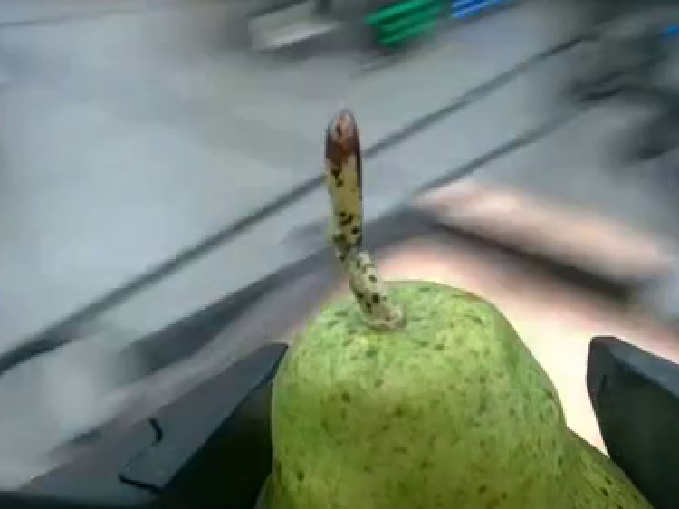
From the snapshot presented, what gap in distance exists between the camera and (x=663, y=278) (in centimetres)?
58.2

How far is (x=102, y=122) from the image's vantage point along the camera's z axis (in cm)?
289.3

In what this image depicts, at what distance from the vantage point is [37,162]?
2.518 meters

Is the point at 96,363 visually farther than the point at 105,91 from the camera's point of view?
No

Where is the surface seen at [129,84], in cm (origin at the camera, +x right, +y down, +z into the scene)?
(-115.6, -94.3, 333.9)

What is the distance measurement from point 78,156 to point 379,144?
1330 millimetres

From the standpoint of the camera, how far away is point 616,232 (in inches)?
25.85

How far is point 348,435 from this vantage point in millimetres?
77

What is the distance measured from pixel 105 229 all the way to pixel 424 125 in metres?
1.666

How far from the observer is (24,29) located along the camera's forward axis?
13.010ft

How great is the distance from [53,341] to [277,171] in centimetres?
120.0

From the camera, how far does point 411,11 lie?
402.1 cm

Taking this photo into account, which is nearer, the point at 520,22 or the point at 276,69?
the point at 276,69

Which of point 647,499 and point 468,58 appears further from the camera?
point 468,58

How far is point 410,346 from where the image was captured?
8.1 cm

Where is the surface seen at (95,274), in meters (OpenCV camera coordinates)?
(-0.766, 0.063, 1.905)

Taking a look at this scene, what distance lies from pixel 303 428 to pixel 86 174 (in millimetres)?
2600

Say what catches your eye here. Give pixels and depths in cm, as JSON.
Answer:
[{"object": "pear", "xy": [431, 451], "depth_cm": 7.5}]
